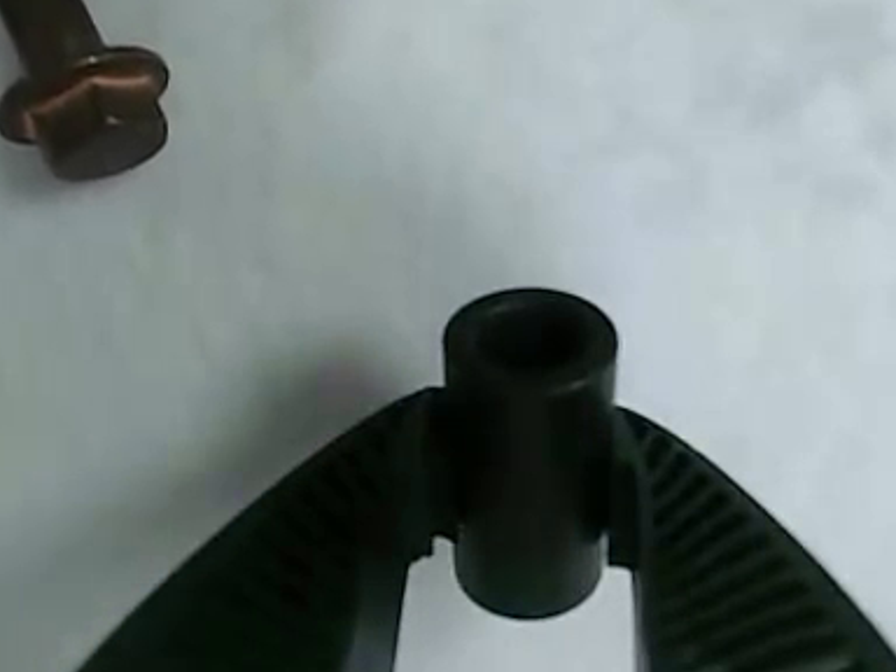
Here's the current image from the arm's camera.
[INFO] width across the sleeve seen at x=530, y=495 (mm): 19
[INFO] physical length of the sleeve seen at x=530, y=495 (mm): 41
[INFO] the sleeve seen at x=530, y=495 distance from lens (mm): 120
